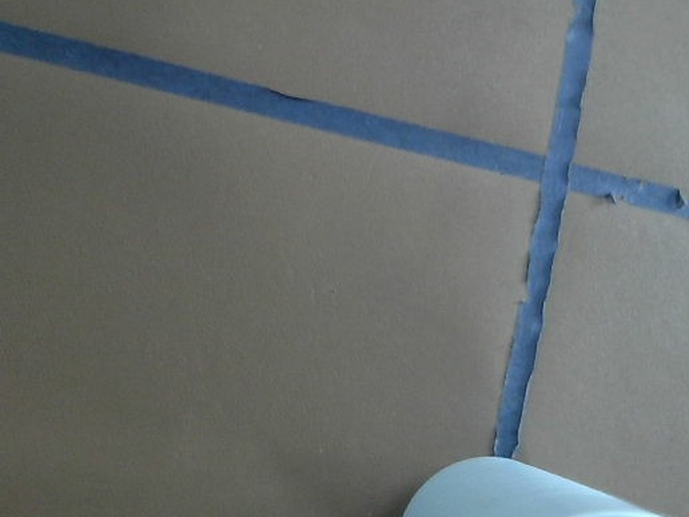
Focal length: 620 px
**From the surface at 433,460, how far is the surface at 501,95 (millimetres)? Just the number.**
129

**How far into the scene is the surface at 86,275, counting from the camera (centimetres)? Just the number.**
20.1

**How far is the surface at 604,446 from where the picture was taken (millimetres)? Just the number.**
212

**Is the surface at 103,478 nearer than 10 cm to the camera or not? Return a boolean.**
False

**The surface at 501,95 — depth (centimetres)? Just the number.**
21.9

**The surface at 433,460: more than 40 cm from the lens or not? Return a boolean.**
False

